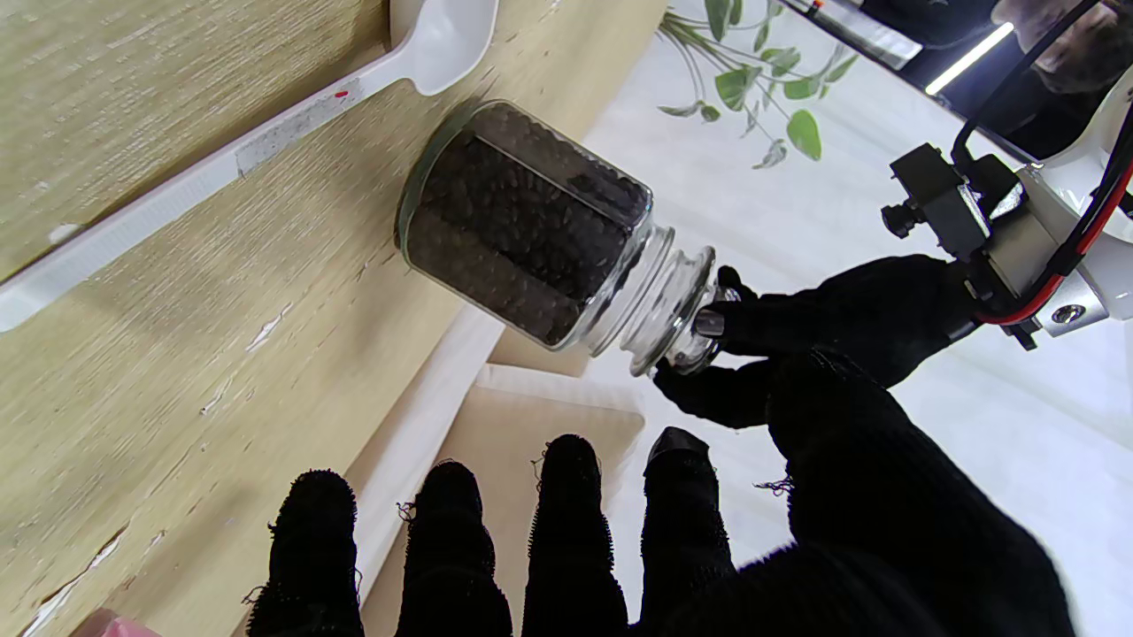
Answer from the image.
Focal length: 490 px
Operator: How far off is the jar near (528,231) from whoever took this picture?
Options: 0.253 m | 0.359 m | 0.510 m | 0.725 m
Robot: 0.253 m
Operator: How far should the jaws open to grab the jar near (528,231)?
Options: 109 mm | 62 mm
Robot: 109 mm
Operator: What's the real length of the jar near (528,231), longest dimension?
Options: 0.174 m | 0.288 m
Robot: 0.174 m
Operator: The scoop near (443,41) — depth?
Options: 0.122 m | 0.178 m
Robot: 0.178 m
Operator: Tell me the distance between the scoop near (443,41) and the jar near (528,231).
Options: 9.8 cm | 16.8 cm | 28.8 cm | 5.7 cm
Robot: 9.8 cm
